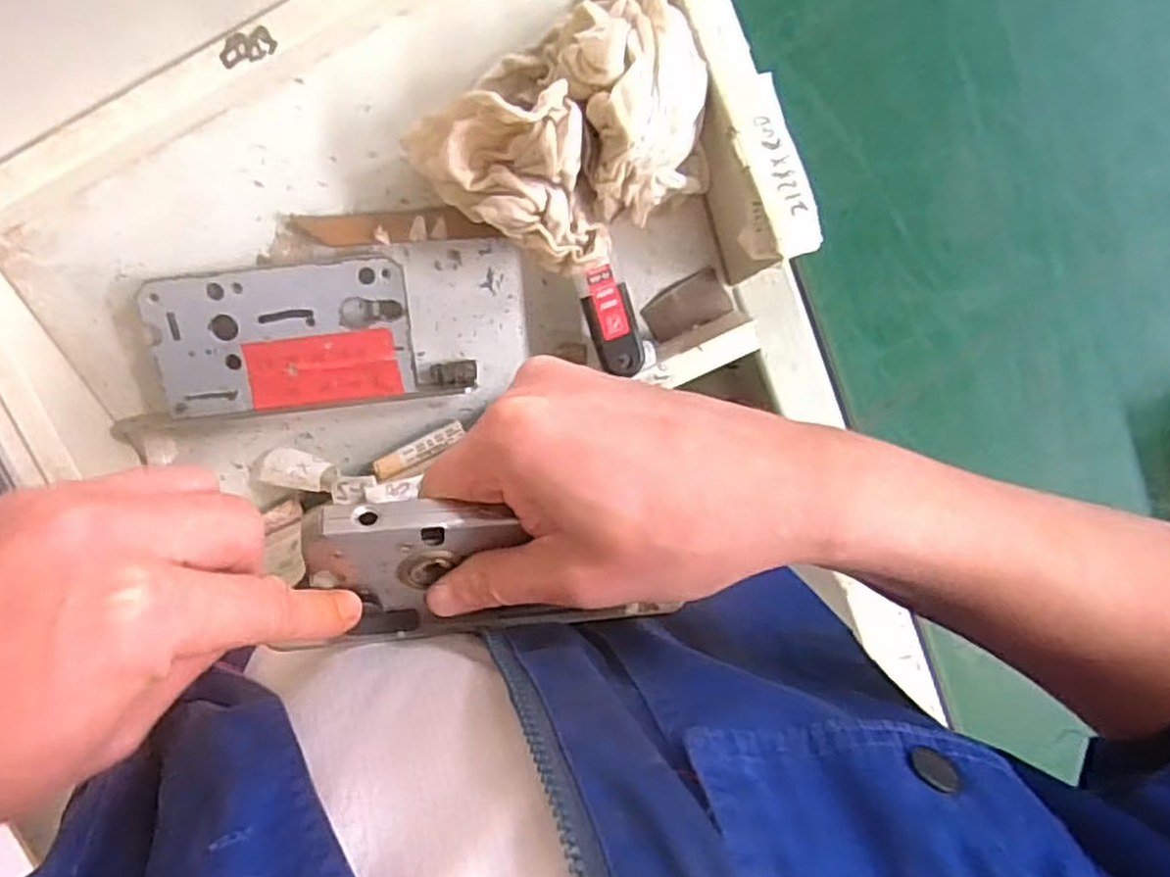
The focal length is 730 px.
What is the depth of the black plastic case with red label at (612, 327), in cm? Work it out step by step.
Opposite edges: (595, 267), (629, 378)
Actual span: about 6.4 cm
Span in pixels = sqrt((629 - 595)^2 + (378 - 267)^2) = 116 px
Depth = focal length * actual span / span in pixels = 730 * 6.4 / 116 = 40.3 cm
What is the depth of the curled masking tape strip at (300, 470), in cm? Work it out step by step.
Opposite edges: (256, 462), (337, 481)
Actual span: about 5.1 cm
Span in pixels = sqrt((337 - 256)^2 + (481 - 462)^2) = 83 px
Depth = focal length * actual span / span in pixels = 730 * 5.1 / 83 = 44.9 cm
